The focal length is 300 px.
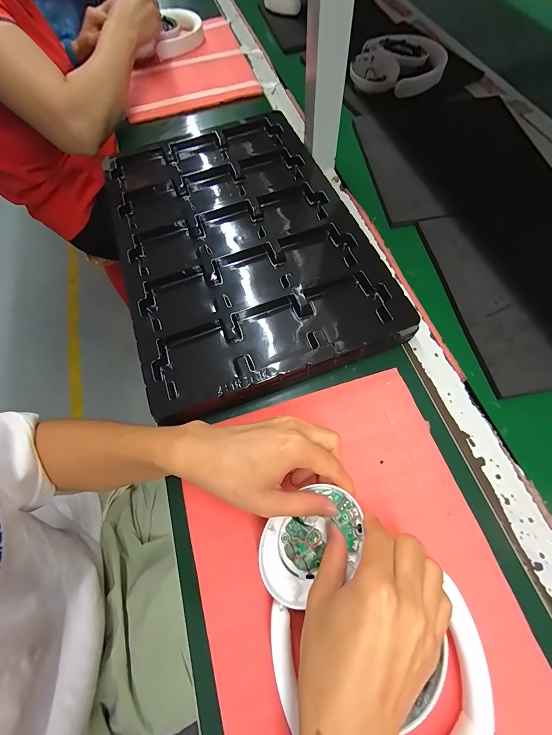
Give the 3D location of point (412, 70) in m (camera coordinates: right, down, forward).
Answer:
(0.246, -0.533, 0.538)

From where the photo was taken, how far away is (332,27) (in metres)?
0.334

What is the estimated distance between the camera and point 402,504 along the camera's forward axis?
28.3 cm

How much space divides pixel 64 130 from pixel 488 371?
0.861m

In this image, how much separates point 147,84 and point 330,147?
0.454 metres

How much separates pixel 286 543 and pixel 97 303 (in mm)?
1299

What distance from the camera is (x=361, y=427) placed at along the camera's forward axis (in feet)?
1.044

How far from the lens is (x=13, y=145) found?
0.585m

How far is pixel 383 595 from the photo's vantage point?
0.605 ft

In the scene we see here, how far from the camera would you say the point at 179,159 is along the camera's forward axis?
0.493 metres

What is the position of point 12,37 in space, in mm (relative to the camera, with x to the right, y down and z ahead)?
(-344, -431, 393)

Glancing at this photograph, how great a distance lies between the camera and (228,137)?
49.5 centimetres

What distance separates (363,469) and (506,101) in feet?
2.249

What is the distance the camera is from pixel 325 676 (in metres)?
0.178

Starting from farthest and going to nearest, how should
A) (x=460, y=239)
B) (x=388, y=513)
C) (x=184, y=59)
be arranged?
(x=184, y=59), (x=460, y=239), (x=388, y=513)

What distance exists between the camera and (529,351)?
0.336 meters

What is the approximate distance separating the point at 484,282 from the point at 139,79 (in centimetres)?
75.6

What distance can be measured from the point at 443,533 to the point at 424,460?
63 millimetres

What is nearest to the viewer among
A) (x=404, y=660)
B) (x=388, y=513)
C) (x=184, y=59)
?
(x=404, y=660)

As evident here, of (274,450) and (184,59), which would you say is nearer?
(274,450)

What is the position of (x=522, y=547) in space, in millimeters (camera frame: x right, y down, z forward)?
(220, 161, 271)

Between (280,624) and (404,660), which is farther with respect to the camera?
(280,624)

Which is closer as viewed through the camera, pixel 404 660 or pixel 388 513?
pixel 404 660
